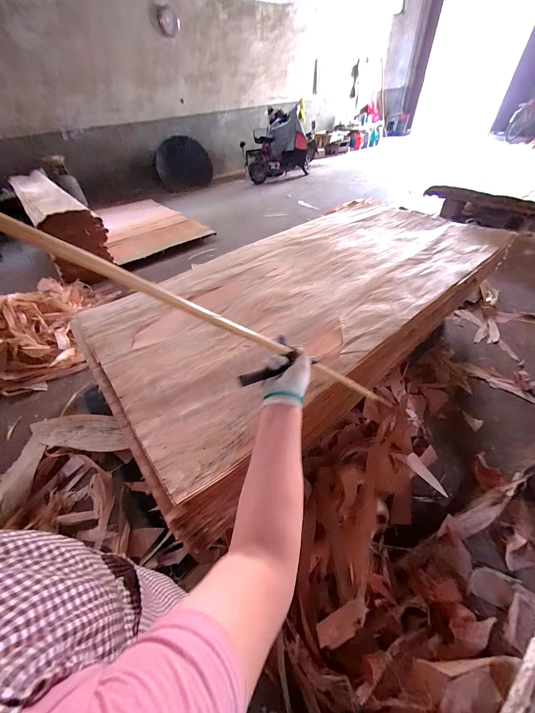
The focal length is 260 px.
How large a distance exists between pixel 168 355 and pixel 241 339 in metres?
0.327

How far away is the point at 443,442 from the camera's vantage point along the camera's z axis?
1406 mm

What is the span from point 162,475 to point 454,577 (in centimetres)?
120.1

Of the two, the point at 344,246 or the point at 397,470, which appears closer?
the point at 397,470

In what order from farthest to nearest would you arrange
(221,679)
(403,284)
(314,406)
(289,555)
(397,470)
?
(403,284) → (397,470) → (314,406) → (289,555) → (221,679)

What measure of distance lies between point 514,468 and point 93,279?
3.357 m

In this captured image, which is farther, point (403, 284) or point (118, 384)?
point (403, 284)

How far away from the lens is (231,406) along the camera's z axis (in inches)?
38.07

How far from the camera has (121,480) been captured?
1.304 m

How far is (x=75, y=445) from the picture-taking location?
1.403 meters

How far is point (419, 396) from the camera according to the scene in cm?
156.5

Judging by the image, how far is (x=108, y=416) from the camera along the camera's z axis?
1.533 m

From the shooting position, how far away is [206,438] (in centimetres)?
88.3

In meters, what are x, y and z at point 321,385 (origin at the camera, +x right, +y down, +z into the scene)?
(0.213, 0.114, 1.011)

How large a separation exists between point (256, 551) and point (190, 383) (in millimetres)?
801

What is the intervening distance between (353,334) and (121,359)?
1.038 meters

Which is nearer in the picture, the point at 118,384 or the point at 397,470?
the point at 118,384

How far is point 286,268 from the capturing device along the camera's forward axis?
1.601 metres

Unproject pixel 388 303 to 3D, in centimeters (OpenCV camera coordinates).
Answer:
(62.2, -27.0, 131.8)

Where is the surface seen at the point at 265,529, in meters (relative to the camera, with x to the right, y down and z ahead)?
(-0.002, 0.200, 0.295)

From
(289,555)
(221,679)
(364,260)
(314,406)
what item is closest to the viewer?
(221,679)

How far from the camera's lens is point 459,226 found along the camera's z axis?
1907mm

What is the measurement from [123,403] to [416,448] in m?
1.431
